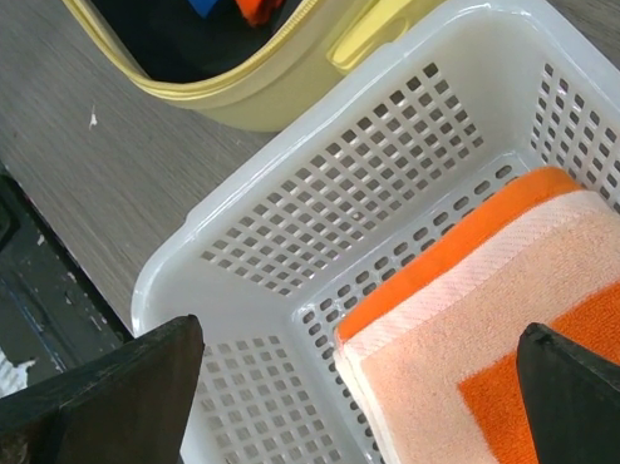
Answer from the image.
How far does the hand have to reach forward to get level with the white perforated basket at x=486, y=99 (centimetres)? The white perforated basket: 17.2 centimetres.
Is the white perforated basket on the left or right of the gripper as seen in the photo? Right.
